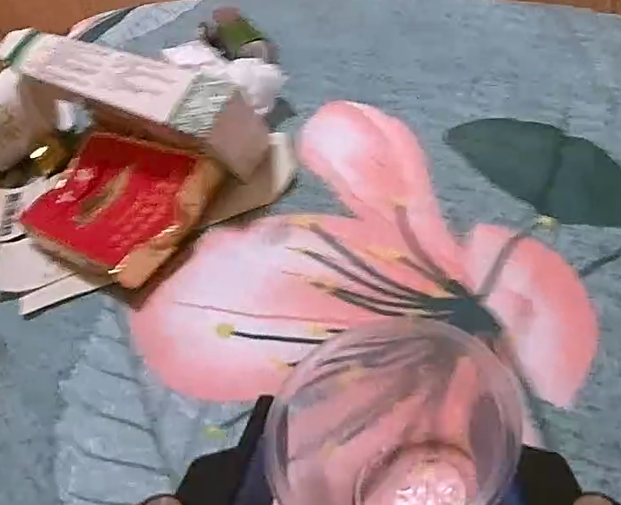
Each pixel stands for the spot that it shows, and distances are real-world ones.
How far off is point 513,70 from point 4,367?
0.889ft

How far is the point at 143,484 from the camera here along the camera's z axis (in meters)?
0.154

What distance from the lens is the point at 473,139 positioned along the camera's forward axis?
213 mm

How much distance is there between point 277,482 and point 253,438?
1.1cm

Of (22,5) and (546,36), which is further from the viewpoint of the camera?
(22,5)

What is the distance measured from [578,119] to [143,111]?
0.182 m

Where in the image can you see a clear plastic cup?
(393, 443)

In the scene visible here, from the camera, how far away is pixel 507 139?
0.207 metres

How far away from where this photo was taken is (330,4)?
1.129ft

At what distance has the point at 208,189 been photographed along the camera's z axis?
0.222m

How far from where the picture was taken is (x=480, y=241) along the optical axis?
180 millimetres

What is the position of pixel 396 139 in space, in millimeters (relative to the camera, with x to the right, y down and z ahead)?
(37, -49, 227)

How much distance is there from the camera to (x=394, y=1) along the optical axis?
0.312 meters

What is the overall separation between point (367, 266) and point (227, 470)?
10.9 centimetres

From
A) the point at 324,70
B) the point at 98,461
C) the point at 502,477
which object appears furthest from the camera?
the point at 324,70

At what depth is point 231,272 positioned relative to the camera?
0.205 metres

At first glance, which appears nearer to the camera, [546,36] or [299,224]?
[299,224]

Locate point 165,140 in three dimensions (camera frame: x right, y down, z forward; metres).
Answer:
(-0.064, -0.049, 0.225)
